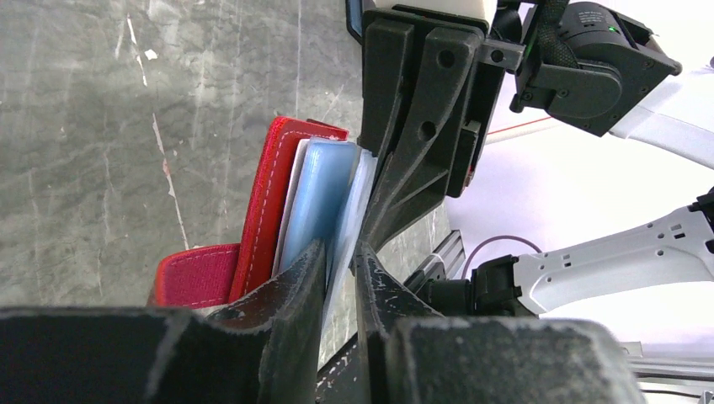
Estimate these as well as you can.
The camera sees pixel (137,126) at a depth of 205 mm.
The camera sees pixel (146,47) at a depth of 216 mm.
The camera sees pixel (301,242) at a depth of 134 mm.
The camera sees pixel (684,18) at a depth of 560 mm.
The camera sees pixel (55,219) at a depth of 164 mm.
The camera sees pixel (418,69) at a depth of 175 mm.
